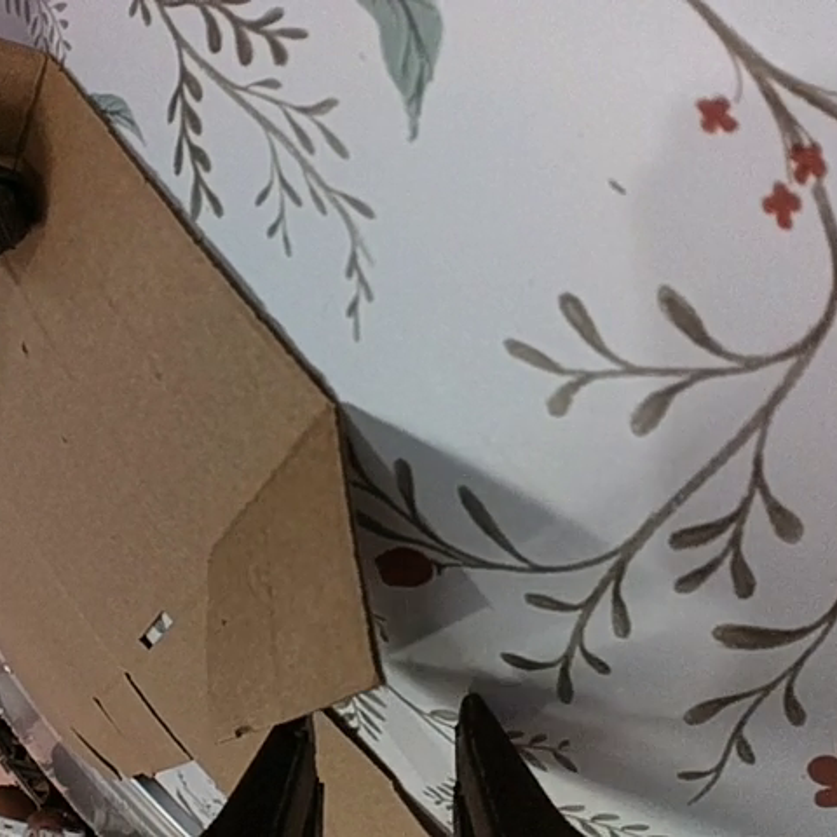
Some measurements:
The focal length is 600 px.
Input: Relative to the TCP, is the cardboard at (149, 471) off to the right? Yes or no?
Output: no
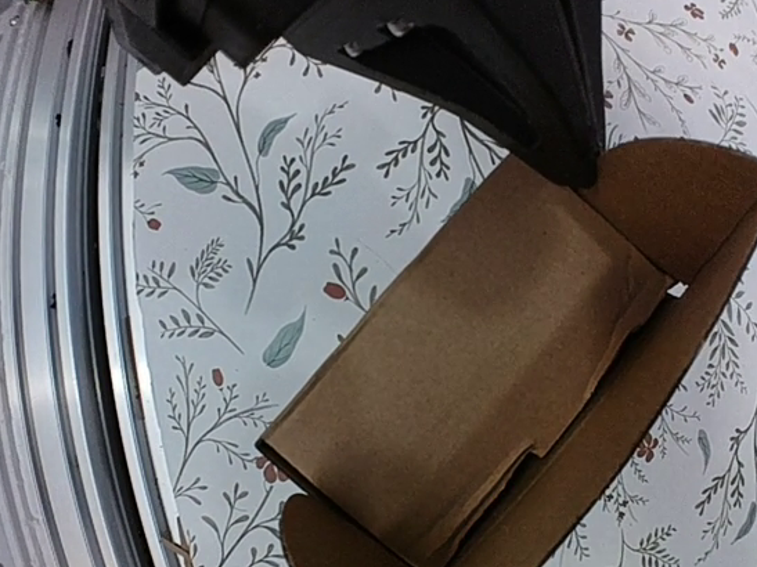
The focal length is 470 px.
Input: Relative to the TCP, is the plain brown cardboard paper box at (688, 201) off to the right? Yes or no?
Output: yes
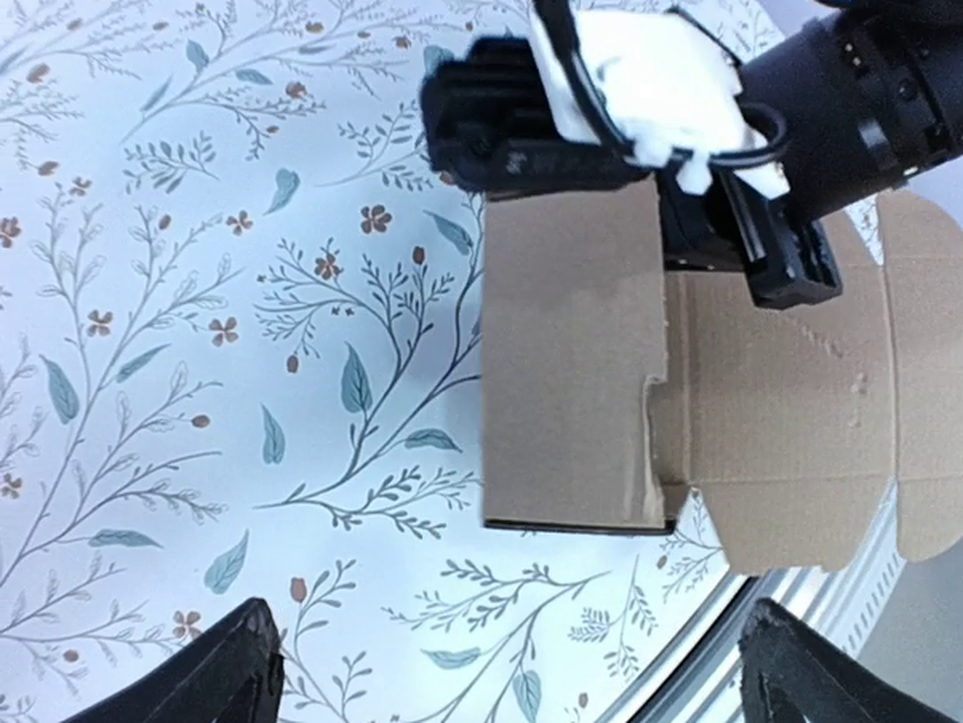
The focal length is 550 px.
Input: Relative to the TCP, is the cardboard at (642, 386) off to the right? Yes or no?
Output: yes
